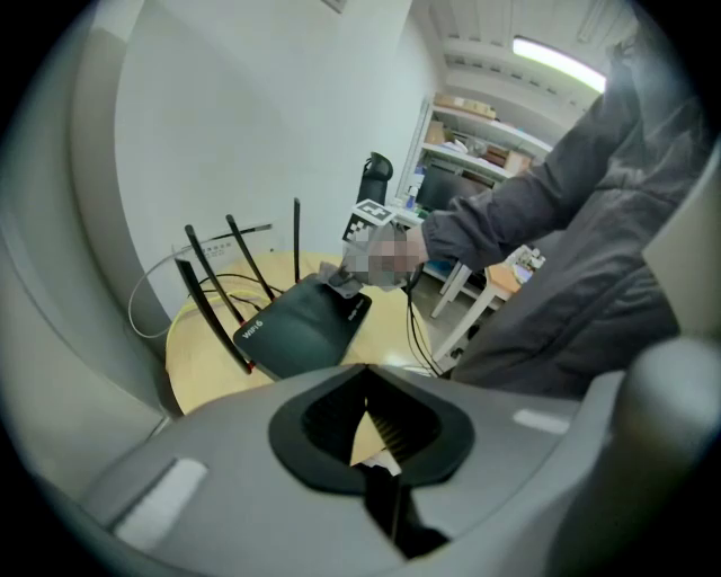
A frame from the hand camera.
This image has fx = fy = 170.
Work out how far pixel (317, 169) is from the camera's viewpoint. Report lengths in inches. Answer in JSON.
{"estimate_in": 21.7}
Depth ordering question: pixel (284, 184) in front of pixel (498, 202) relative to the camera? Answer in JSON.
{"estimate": false}
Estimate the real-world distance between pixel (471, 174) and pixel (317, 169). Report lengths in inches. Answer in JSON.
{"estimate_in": 85.0}
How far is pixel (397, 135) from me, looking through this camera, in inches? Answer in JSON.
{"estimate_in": 43.8}
